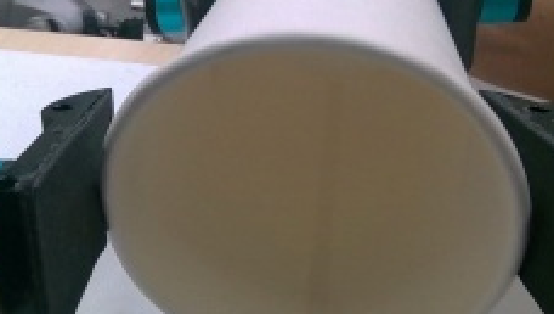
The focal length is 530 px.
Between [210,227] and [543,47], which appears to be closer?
[210,227]

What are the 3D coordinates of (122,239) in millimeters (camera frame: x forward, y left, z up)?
(89, 26, -14)

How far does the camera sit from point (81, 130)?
0.272 feet

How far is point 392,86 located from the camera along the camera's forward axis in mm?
71

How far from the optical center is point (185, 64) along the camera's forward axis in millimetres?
73

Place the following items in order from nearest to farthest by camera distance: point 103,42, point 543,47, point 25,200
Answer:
point 25,200
point 543,47
point 103,42

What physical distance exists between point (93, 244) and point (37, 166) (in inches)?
0.77

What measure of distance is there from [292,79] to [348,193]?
0.020m

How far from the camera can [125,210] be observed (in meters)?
0.086

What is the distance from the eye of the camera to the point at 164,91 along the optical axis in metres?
0.075

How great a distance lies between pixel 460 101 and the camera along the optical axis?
0.235 ft

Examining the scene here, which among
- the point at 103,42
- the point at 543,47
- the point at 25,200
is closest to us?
the point at 25,200

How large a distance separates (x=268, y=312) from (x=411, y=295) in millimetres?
24

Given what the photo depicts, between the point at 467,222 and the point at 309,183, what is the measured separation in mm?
24

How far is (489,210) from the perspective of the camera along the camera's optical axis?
0.079m

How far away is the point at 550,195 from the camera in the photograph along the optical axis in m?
0.081

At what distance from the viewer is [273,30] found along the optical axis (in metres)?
0.071

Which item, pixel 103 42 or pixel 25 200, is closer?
pixel 25 200

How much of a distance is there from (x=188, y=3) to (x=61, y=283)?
0.292 feet

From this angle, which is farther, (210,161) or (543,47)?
(543,47)

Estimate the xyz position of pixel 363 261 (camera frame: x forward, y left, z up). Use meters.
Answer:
(0.086, -0.013, -0.016)

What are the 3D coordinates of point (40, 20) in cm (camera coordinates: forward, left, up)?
(185.7, 87.2, 50.0)
